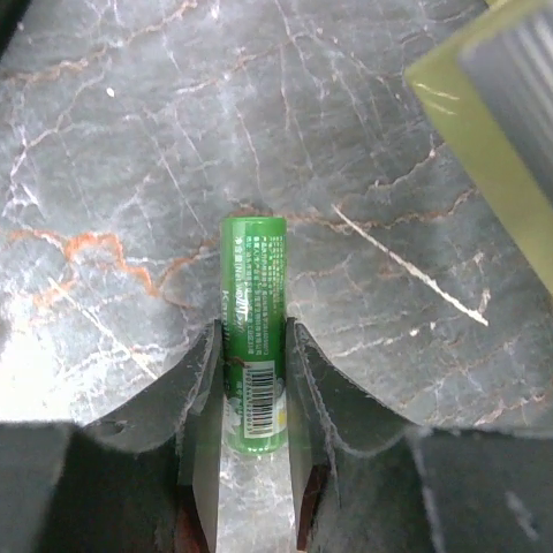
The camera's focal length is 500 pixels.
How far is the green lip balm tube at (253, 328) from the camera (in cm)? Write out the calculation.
Physical size ≈ 6.7 cm
Edges: (253, 217), (253, 453)
Size in the image = 453 − 217 = 236 px
Depth = focal length × physical size ÷ size in the image = 500 × 6.7 ÷ 236 = 14.2 cm
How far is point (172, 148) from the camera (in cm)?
14.9
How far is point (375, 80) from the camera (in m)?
0.160
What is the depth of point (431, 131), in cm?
16.5
